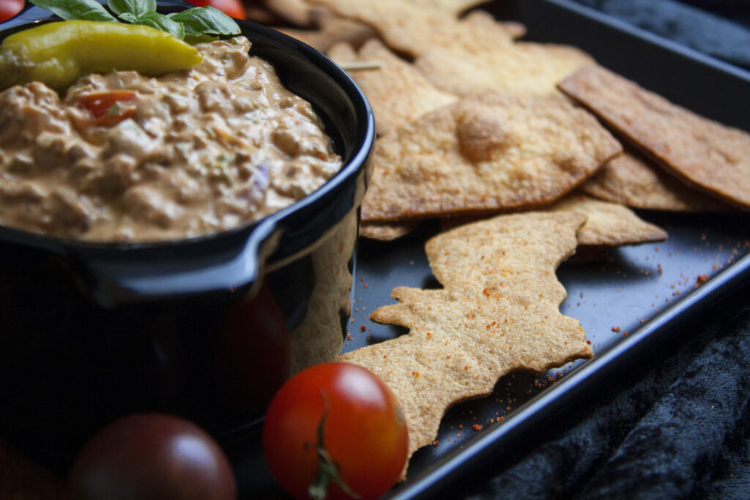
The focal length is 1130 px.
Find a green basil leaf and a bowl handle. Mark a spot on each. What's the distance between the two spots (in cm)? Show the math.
Green basil leaf: at (206, 21), depth ~ 30.6 cm
Bowl handle: at (178, 269), depth ~ 24.1 cm
Gap in the image plane ~ 6.6 cm
Depth gap = 30.6 - 24.1 = 6.5 cm
Total distance = sqrt(gap in the image plane**2 + depth gap**2) = sqrt(6.6**2 + 6.5**2) = 9.3 cm
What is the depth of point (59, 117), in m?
0.27
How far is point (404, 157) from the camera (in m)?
0.38
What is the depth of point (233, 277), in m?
0.24
